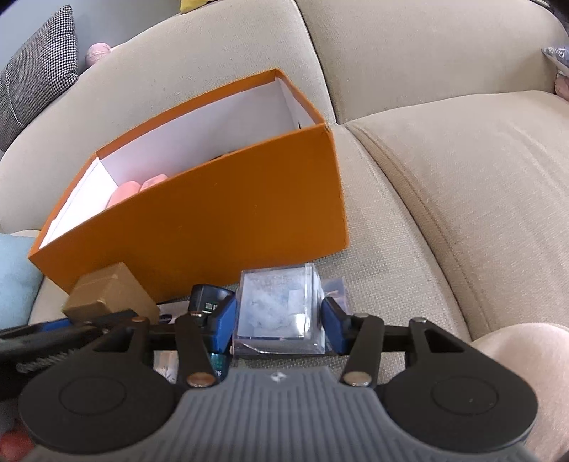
How do pixel [355, 229] and pixel [200, 205] compare, which is closer to the camera?
pixel [200, 205]

Say how far pixel [200, 205] is from pixel [121, 60]. (Unit: millimetres) A rough figure will do.
432 mm

Depth of pixel [291, 282] from the viewer, in millimetres? A rough figure will do.
136 mm

Which is further off, pixel [230, 231] or pixel [164, 45]?
pixel [164, 45]

What is the depth value of pixel [297, 381], in millimetres? A rough figure will do.
57 mm

Compute the depth of pixel [121, 60] in camera coordinates. (Unit: millimetres) A rough figure will do.
335 mm

